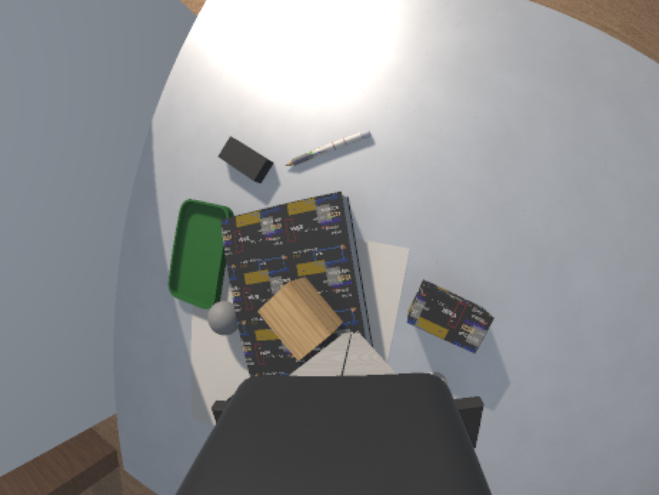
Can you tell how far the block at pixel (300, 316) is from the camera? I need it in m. 0.293 m.
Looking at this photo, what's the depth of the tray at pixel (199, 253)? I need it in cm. 41.7 cm.
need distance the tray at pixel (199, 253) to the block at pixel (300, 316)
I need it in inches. 8.0 in.
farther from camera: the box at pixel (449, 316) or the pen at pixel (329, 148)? The pen.
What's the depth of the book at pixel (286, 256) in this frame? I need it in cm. 34.7 cm.
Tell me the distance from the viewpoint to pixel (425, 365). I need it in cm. 34.4 cm.
